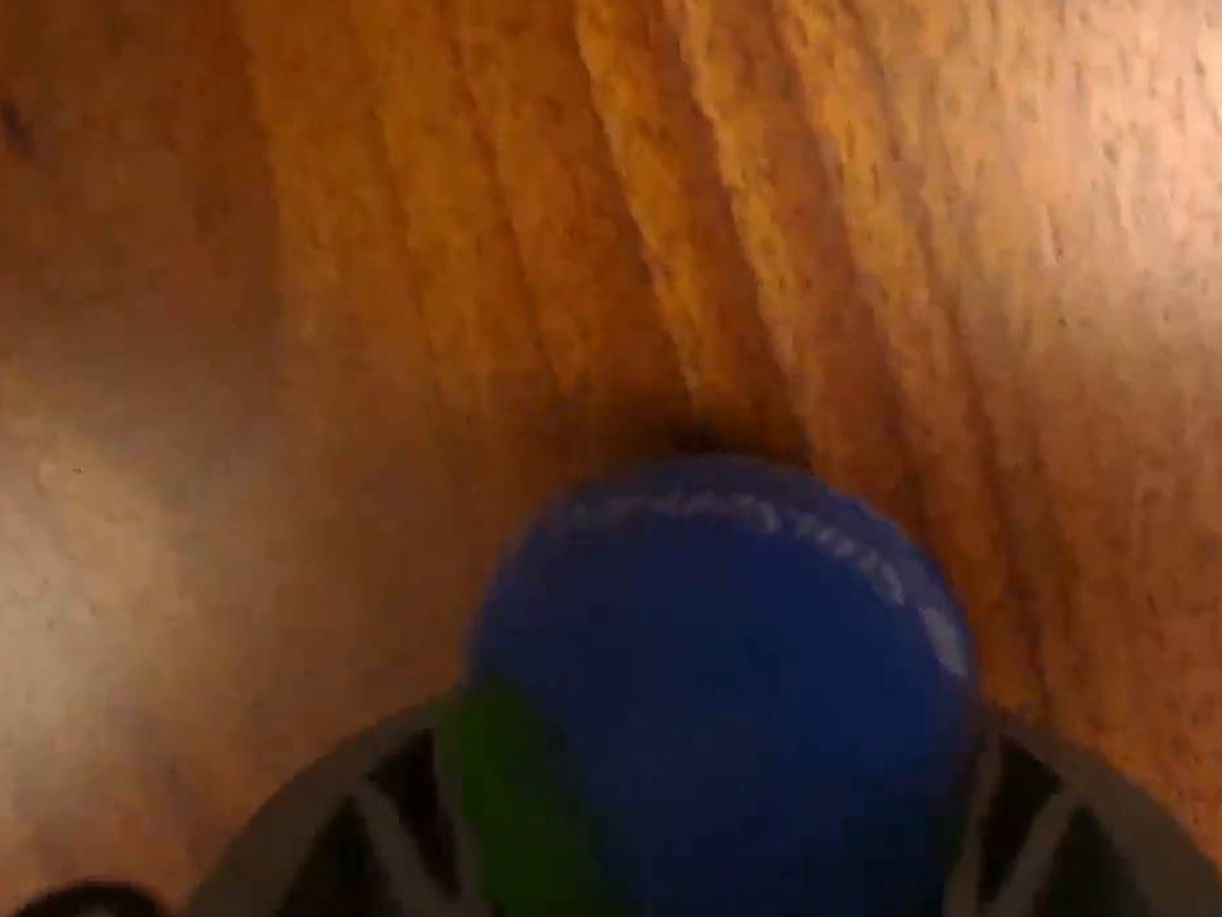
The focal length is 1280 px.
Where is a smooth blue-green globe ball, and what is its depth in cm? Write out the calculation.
Pixel: (718, 685)
Edge pixels: (474, 883), (967, 822)
Size in pixels = √((967 - 474)² + (883 - 822)²) = 497 px
Real size ≈ 3.7 cm
Distance = focal length × real size / size in pixels = 1280 × 3.7 / 497 = 9.5 cm
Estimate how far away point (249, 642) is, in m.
0.135
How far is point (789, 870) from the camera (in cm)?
9.1
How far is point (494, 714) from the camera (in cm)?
9.5
